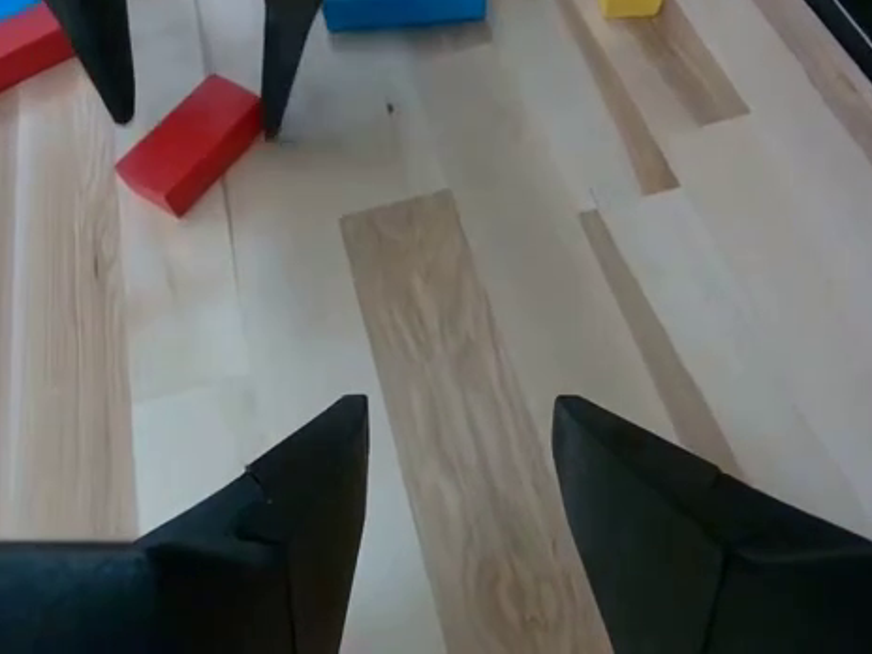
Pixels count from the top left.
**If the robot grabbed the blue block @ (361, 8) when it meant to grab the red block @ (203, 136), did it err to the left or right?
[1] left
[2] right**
[2]

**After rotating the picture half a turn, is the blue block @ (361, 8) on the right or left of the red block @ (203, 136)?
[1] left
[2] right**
[1]

